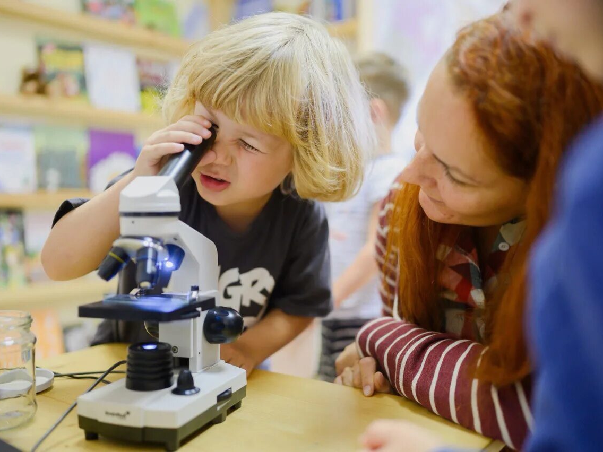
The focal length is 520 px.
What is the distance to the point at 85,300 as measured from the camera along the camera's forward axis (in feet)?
7.66

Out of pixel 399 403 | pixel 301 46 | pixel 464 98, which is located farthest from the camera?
pixel 301 46

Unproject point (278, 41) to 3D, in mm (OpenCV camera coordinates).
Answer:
(-45, -358, 1009)

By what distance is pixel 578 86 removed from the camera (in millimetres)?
584

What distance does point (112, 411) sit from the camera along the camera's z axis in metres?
0.65

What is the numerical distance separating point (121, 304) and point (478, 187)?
0.50m

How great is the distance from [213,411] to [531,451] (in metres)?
0.43

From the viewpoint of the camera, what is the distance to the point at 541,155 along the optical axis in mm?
604

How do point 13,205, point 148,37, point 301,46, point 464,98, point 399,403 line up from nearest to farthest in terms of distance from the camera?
point 464,98 → point 399,403 → point 301,46 → point 13,205 → point 148,37

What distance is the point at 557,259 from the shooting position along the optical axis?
0.38 m

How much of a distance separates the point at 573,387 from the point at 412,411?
0.44 metres

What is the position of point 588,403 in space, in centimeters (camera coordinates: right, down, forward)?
(21, 13, 37)

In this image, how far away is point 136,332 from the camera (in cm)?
115

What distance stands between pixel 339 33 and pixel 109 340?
1968mm

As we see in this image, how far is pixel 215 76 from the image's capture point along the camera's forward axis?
0.97m

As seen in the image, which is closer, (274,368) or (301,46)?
(301,46)

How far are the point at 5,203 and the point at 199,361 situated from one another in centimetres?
162

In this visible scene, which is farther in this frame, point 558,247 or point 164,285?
point 164,285

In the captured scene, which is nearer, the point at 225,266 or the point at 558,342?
the point at 558,342

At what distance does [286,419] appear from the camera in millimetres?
749

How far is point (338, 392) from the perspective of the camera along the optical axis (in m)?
0.86

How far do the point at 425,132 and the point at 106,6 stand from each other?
6.93 ft

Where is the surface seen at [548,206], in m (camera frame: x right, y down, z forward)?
(0.29, -0.02, 0.60)
